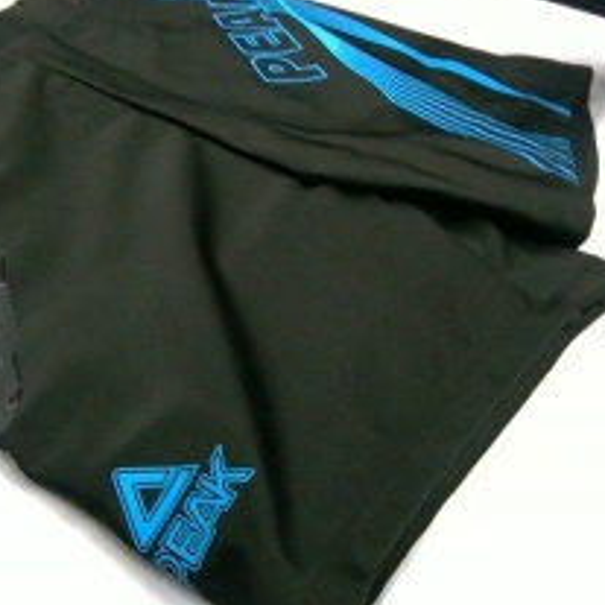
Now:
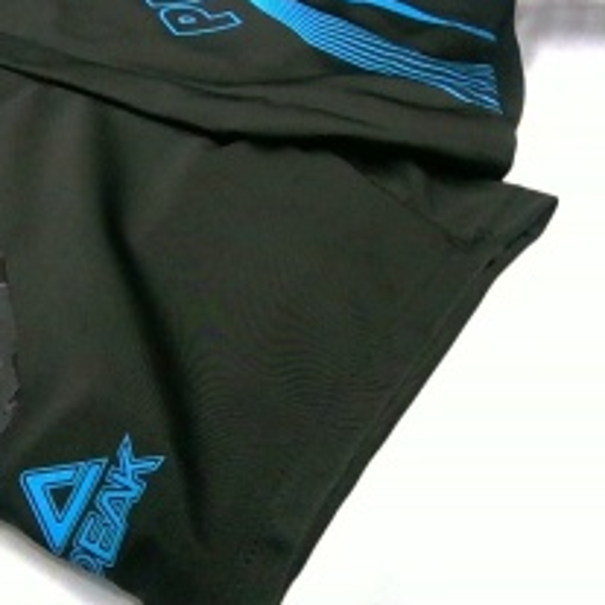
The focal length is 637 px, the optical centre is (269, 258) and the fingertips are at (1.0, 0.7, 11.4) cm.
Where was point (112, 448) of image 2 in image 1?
[203, 456]
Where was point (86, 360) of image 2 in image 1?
[180, 372]
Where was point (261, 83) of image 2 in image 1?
[346, 133]
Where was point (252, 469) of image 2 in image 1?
[334, 493]
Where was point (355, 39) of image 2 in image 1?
[436, 101]
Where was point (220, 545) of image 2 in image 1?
[302, 563]
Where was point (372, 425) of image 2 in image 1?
[449, 467]
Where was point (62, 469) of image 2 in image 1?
[153, 471]
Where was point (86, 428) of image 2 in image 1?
[178, 434]
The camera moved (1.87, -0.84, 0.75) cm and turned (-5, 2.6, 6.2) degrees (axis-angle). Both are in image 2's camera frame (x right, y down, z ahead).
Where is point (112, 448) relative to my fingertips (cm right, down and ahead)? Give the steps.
In image 1: (203, 456)
Lens distortion: small
With the camera's turn undone = (203, 456) rotated by (5, -2.6, -6.2) degrees = (194, 405)
Shift in x = 194 - 112 = 82 px
Pixels from centre = 194 - 269 = -75 px
Depth = (focal length × move right - pixels from centre × move ahead) / shift = (637 × 1.87 - (-75) × 0.75) / 82 = (1191.19 - (-56.25)) / 82 = 1247.44 / 82 = 15.2 cm
Right of the camera = (x - centre x) × depth / focal length = (112 - 269) × 15.2 / 637 = -3.7 cm
Down from the camera = (y - centre y) × depth / focal length = (448 - 258) × 15.2 / 637 = 4.5 cm
From the fingertips = (right, down, depth) - fingertips = (-3.7, 4.5, 15.2) - (1.0, 0.7, 11.4) = (-4.7, 3.8, 3.8) cm
Would closing now pinch that exact spot? no
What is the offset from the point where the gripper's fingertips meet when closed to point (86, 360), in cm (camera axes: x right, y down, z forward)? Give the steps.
In image 1: (180, 372)
Lens distortion: small
With the camera's turn undone = (180, 372) rotated by (5, -2.6, -6.2) degrees = (161, 326)
Shift in x = 161 - 86 = 75 px
Pixels from centre = 161 - 269 = -108 px
Depth = (focal length × move right - pixels from centre × move ahead) / shift = (637 × 1.87 - (-108) × 0.75) / 75 = (1191.19 - (-81)) / 75 = 1272.19 / 75 = 17.0 cm
Right of the camera = (x - centre x) × depth / focal length = (86 - 269) × 17.0 / 637 = -4.9 cm
Down from the camera = (y - centre y) × depth / focal length = (360 - 258) × 17.0 / 637 = 2.7 cm
From the fingertips = (right, down, depth) - fingertips = (-4.9, 2.7, 17.0) - (1.0, 0.7, 11.4) = (-5.9, 2.0, 5.6) cm
Would closing now pinch that exact spot? no
